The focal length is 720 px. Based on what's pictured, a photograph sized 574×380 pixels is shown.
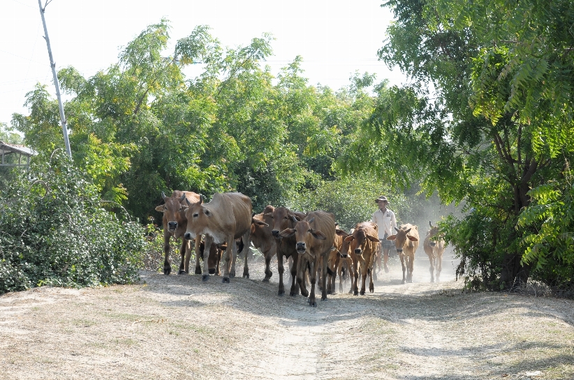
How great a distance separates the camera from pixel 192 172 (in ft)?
74.3

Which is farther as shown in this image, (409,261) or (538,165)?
(409,261)

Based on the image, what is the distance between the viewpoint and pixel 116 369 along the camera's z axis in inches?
301

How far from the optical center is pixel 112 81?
24.0 meters

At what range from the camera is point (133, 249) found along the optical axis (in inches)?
631

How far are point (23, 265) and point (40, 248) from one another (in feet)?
2.32

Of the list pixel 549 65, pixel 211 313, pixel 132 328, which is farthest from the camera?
pixel 211 313

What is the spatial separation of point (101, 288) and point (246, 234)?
15.3 feet

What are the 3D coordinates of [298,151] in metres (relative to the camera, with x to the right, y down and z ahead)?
(0.51, -1.69, 31.93)

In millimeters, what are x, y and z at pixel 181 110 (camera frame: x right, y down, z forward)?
(-3426, -2579, 23597)

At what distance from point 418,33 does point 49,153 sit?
34.0 feet

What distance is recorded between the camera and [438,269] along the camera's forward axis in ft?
89.5

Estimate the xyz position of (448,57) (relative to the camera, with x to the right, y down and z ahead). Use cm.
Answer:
(366, -301, 1636)

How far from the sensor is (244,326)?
11.1 meters

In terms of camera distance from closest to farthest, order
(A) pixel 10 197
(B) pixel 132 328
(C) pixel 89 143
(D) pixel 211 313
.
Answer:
1. (B) pixel 132 328
2. (D) pixel 211 313
3. (A) pixel 10 197
4. (C) pixel 89 143

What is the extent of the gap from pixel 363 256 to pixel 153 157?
29.1ft

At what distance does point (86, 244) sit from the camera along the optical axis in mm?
14600

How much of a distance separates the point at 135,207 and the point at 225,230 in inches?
328

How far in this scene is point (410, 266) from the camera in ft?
82.3

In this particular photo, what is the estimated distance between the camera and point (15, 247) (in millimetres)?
13397

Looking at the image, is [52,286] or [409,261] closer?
[52,286]

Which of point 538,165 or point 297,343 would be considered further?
point 538,165

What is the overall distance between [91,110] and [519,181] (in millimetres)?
14295
